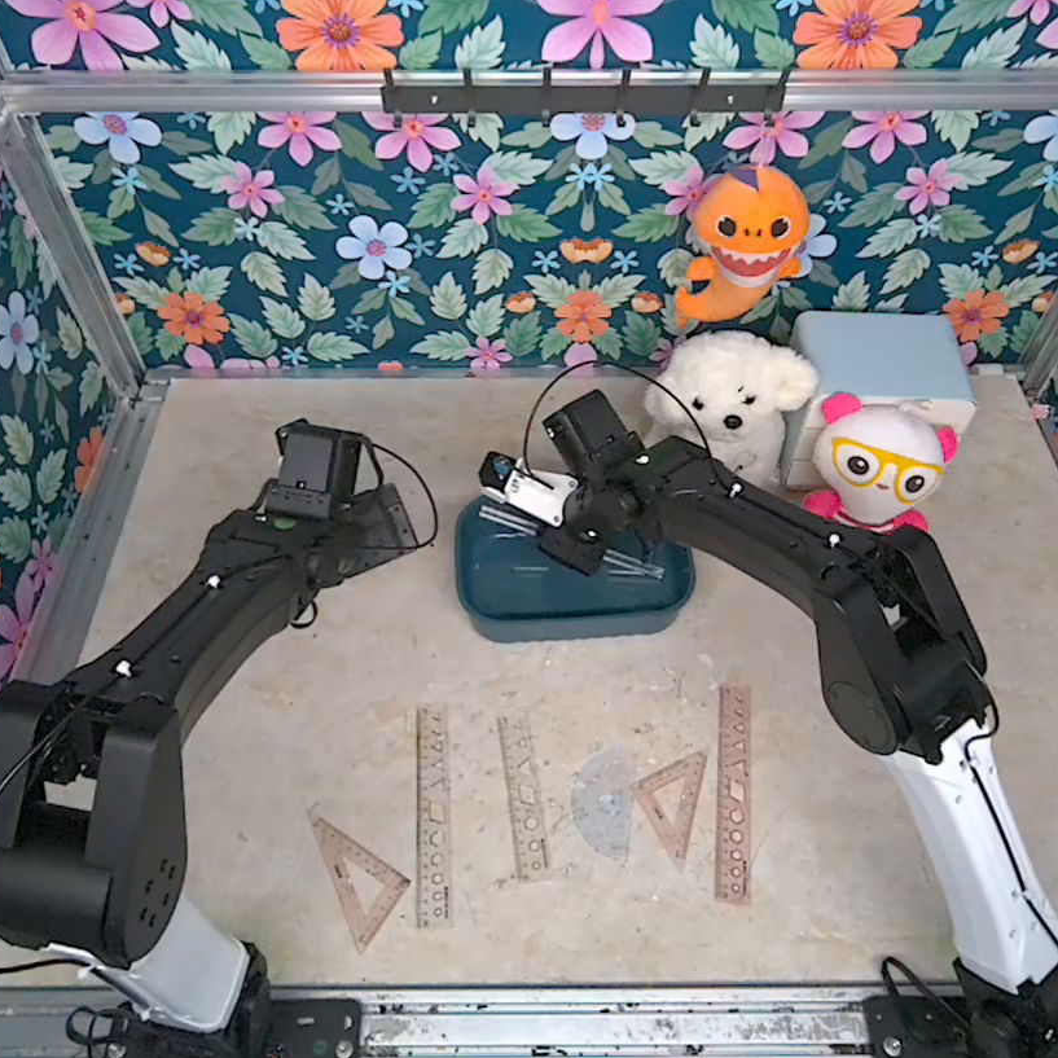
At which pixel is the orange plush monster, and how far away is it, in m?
(753, 223), 0.986 m
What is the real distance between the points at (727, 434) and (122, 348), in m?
0.772
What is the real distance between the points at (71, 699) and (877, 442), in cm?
76.3
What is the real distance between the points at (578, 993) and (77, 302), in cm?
93.3
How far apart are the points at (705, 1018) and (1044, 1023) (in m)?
0.254
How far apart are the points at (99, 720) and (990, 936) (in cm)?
58.7
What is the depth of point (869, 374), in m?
1.002
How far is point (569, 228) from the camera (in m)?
1.110
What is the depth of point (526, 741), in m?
0.922
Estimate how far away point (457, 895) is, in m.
0.834
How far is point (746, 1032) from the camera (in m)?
0.765
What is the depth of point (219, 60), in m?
0.941
